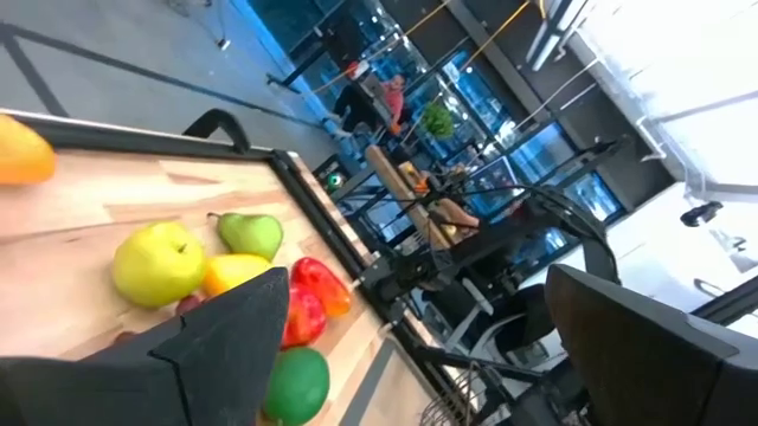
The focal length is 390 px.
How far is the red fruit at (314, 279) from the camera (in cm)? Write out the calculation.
Real span ≈ 10.8 cm
Edges: (296, 262), (348, 310)
Apparent span = √((348 - 296)² + (310 - 262)²) = 71 px
Depth = focal length · real span / apparent span = 390 · 10.8 / 71 = 59.3 cm
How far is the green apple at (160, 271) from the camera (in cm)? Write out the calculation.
Real span ≈ 7.3 cm
Edges: (144, 228), (172, 302)
Apparent span = √((172 - 144)² + (302 - 228)²) = 79 px
Depth = focal length · real span / apparent span = 390 · 7.3 / 79 = 36.0 cm
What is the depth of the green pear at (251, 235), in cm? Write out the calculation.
Real span ≈ 8.6 cm
Edges: (217, 230), (281, 240)
Apparent span = √((281 - 217)² + (240 - 230)²) = 65 px
Depth = focal length · real span / apparent span = 390 · 8.6 / 65 = 51.6 cm
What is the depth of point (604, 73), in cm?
415.6
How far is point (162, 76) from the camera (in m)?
2.446
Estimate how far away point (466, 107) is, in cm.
442.5
